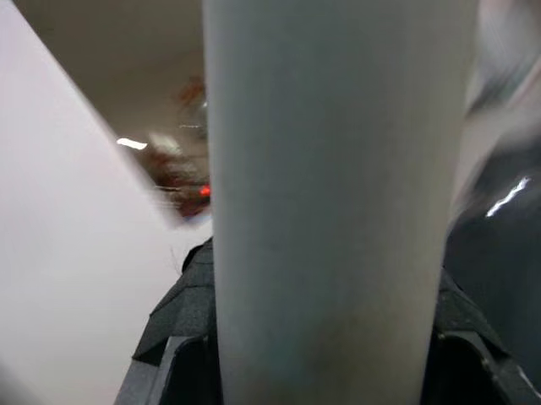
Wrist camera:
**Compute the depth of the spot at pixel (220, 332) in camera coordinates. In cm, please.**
6.1

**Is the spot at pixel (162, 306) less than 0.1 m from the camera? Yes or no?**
Yes

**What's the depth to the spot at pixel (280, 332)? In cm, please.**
5.4

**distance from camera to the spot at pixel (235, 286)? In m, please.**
0.056

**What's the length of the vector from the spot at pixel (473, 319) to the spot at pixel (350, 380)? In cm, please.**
2.8

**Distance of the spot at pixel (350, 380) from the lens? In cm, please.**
5.5

